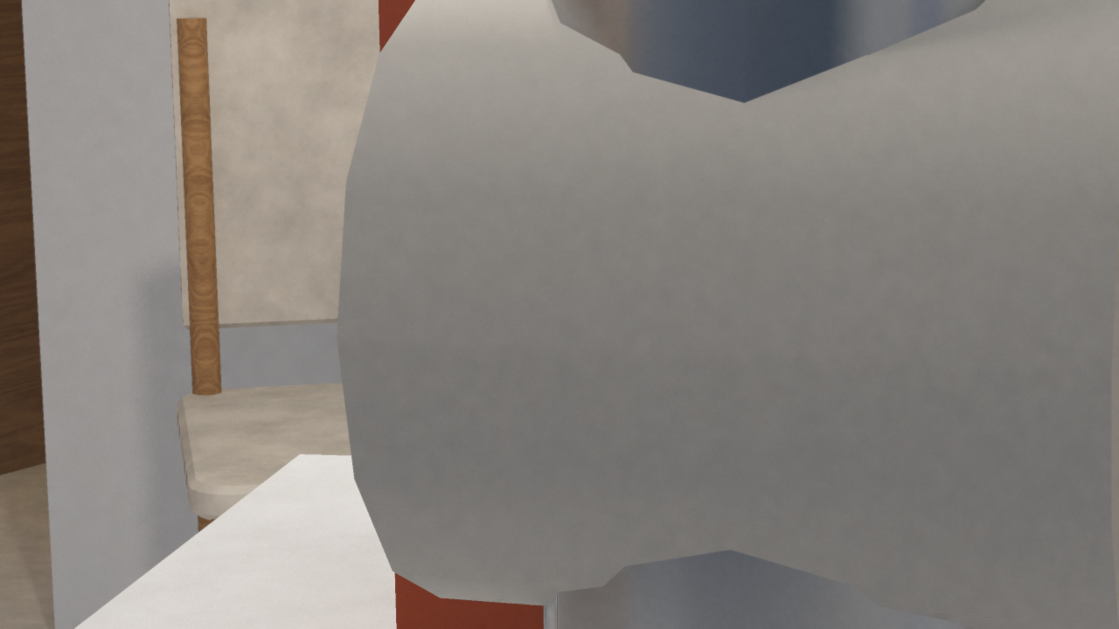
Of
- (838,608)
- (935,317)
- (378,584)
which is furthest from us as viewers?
(378,584)

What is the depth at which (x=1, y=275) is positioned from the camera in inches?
157.92

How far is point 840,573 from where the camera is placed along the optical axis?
0.983 feet

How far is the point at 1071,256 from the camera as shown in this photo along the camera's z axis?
0.904ft

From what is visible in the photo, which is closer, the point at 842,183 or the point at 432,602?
the point at 842,183

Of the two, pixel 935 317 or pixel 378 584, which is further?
pixel 378 584

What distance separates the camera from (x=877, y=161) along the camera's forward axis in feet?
0.934

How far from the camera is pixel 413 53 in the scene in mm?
310

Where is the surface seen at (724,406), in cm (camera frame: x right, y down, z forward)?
(1.9, 1.1, 28.9)

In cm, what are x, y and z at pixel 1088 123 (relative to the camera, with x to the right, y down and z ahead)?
(6.1, -2.2, 28.0)

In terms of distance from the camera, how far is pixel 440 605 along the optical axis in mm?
609

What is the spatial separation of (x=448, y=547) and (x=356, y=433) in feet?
0.068

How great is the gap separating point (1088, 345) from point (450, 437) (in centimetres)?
7.9

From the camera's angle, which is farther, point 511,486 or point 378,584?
point 378,584

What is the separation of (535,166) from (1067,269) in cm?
6.5

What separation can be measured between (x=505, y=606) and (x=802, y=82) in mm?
325

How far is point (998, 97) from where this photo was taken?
0.935 feet

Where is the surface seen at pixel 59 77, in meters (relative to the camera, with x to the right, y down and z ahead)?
(-0.605, -0.287, 2.962)

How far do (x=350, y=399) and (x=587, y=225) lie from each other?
0.038 meters

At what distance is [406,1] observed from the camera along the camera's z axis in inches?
23.09

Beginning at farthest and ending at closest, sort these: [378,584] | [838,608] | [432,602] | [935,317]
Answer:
1. [378,584]
2. [432,602]
3. [838,608]
4. [935,317]

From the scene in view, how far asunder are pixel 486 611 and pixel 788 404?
0.325m

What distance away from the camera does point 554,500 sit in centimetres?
30.2
